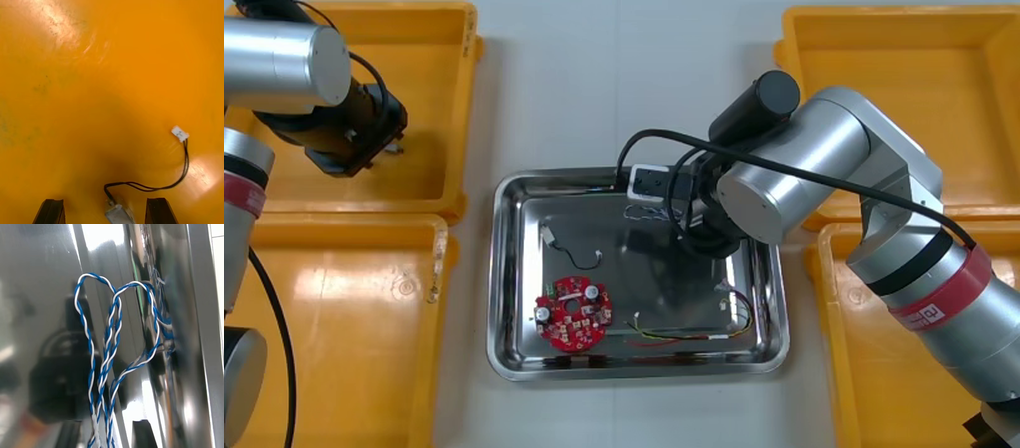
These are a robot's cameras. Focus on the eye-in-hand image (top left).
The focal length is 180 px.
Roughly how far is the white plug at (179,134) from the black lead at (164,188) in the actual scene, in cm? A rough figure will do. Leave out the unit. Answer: 4
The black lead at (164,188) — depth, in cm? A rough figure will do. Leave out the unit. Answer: 11
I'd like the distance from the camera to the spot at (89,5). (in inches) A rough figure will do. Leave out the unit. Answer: 4
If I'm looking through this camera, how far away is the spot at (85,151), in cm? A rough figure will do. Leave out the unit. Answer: 10
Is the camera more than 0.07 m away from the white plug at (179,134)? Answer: yes
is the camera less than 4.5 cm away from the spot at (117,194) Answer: no
